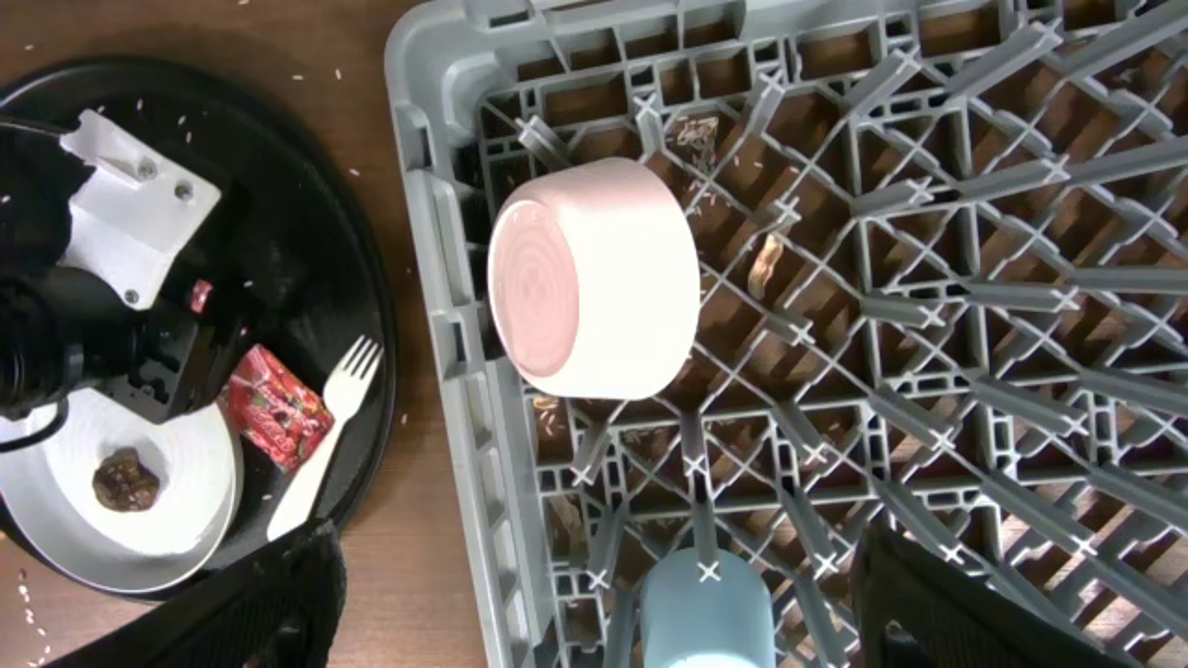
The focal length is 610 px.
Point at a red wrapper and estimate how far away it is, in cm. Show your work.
Position in the image: (283, 418)
Edge pixels: (249, 437), (300, 380)
Apparent size = sqrt((300 - 249)**2 + (437 - 380)**2) = 76 px
Real size ~ 5.2 cm
Distance from the camera = focal length * real size / apparent size = 610 * 5.2 / 76 = 41.7 cm
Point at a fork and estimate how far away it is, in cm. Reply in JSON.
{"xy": [353, 373], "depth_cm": 38.4}
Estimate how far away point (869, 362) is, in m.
0.333
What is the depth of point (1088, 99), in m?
0.310
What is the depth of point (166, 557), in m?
0.421
